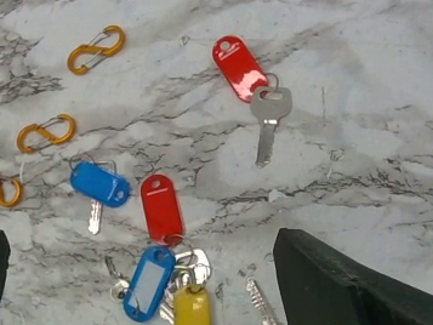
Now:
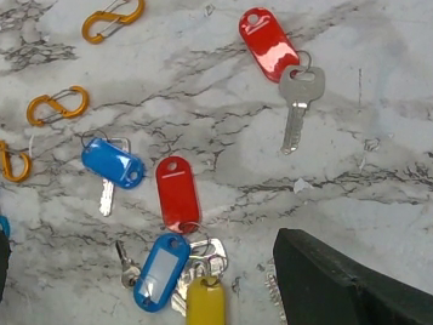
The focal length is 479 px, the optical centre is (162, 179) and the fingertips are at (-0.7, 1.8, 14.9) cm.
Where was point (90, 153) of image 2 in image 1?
[78, 175]
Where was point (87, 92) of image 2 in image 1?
[74, 120]
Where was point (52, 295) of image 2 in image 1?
[46, 312]
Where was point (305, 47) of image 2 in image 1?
[272, 70]
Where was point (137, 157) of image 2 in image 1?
[123, 177]
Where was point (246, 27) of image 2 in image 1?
[219, 53]
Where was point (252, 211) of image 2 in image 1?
[231, 221]
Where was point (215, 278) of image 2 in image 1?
[199, 285]
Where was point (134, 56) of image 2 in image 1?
[116, 84]
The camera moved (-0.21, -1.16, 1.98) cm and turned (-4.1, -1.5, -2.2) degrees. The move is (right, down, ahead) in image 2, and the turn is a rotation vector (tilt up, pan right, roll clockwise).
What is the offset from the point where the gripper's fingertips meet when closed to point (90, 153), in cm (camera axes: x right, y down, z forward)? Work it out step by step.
Same point in image 1: (78, 175)
Lens distortion: small
With the camera's turn undone = (78, 175) rotated by (4.1, 1.5, 2.2) degrees = (91, 138)
Shift in y = 138 - 153 = -15 px
Pixels from centre = 138 - 179 = -41 px
Depth = (focal length * move down - pixels from centre * move ahead) / shift = (479 * (-1.16) - (-41) * 1.98) / (-15) = (-555.64 - (-81.18)) / (-15) = -474.46 / (-15) = 31.6 cm
Right of the camera = (x - centre x) * depth / focal length = (90 - 162) * 31.6 / 479 = -4.7 cm
Down from the camera = (y - centre y) * depth / focal length = (153 - 179) * 31.6 / 479 = -1.7 cm
Offset = (right, down, depth) - fingertips = (-4.7, -1.7, 31.6) - (-0.7, 1.8, 14.9) = (-4.0, -3.5, 16.7) cm
Between the fingers? no
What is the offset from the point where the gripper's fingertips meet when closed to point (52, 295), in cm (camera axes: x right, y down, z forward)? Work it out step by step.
Same point in image 1: (46, 312)
Lens distortion: small
With the camera's turn undone = (46, 312) rotated by (4.1, 1.5, 2.2) degrees = (57, 271)
Shift in y = 271 - 295 = -24 px
Pixels from centre = 271 - 179 = 92 px
Depth = (focal length * move down - pixels from centre * move ahead) / shift = (479 * (-1.16) - 92 * 1.98) / (-24) = (-555.64 - 182.16) / (-24) = -737.8 / (-24) = 30.7 cm
Right of the camera = (x - centre x) * depth / focal length = (52 - 162) * 30.7 / 479 = -7.1 cm
Down from the camera = (y - centre y) * depth / focal length = (295 - 179) * 30.7 / 479 = 7.4 cm
Offset = (right, down, depth) - fingertips = (-7.1, 7.4, 30.7) - (-0.7, 1.8, 14.9) = (-6.4, 5.6, 15.8) cm
Between the fingers? no
